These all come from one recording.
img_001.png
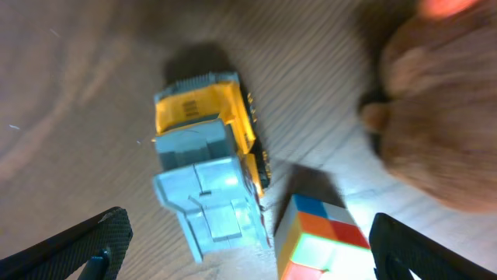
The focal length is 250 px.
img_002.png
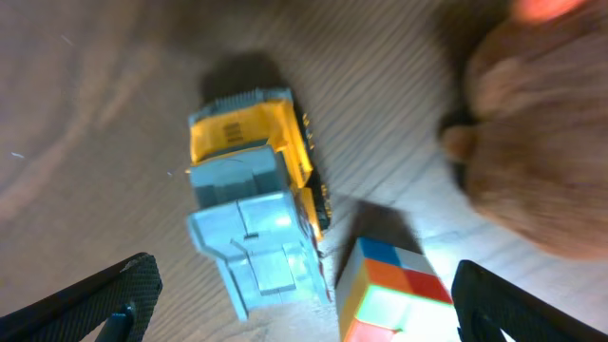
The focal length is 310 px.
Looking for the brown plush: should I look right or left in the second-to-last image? right
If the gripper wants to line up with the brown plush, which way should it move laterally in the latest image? right
